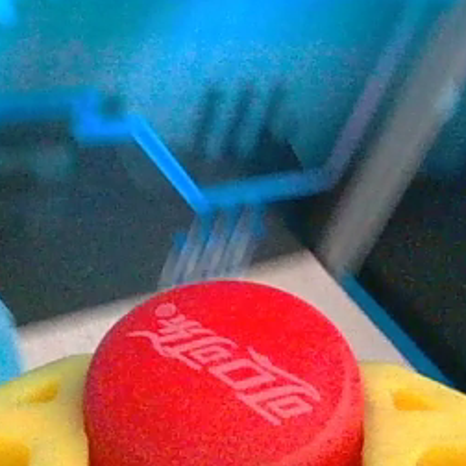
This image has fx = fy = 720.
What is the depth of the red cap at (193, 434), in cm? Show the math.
Physical size ~ 2.8 cm
Edges: (87, 434), (361, 434)
Size in pixels = 361 - 87 = 274 px
Distance = focal length * physical size / size in pixels = 720 * 2.8 / 274 = 7.4 cm
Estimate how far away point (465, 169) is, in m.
0.858
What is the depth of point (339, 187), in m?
0.932
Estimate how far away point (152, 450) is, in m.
0.069
